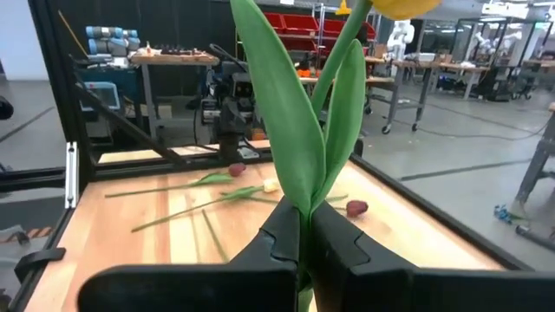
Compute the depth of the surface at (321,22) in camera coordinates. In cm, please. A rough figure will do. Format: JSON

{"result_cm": 462}

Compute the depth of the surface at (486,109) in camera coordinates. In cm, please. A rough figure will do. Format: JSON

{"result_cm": 533}

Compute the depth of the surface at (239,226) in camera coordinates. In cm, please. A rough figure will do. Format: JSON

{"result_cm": 56}

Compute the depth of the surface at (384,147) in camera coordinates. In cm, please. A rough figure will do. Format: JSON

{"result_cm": 349}

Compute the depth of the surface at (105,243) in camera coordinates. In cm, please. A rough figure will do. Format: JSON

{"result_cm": 49}

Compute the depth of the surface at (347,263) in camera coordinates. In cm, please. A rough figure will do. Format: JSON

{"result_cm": 6}

